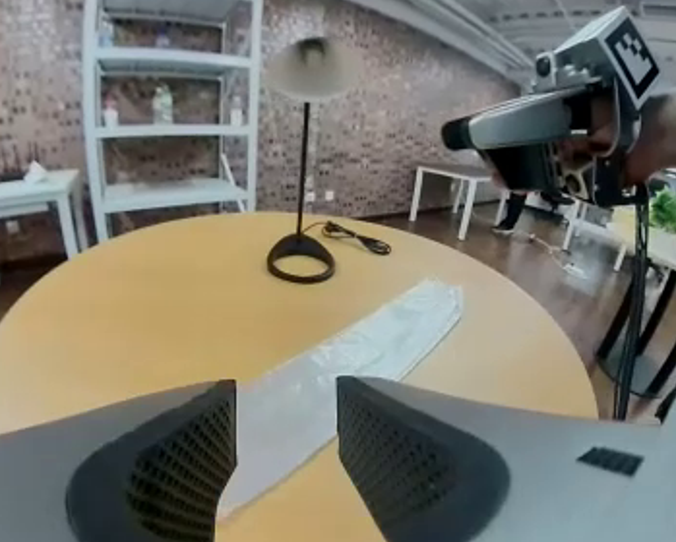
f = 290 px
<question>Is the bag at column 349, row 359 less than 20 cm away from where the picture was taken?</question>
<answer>no</answer>
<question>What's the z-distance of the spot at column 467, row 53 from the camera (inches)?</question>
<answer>138.6 in</answer>
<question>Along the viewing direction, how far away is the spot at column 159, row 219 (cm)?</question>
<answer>200.4 cm</answer>
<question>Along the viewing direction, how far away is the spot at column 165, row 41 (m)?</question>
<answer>1.321 m</answer>
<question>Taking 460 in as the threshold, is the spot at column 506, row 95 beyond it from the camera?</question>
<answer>no</answer>
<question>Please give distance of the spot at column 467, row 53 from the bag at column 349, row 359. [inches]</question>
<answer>193.6 in</answer>
